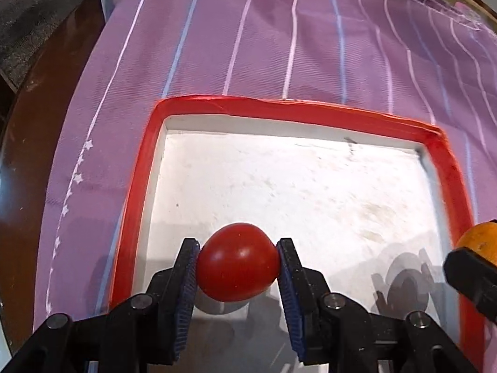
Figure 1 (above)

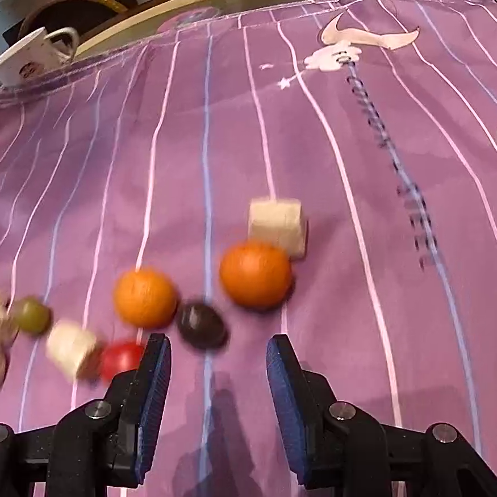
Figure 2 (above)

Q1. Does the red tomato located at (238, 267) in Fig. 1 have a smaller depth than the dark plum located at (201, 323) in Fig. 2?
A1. yes

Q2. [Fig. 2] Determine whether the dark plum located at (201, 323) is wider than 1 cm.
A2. yes

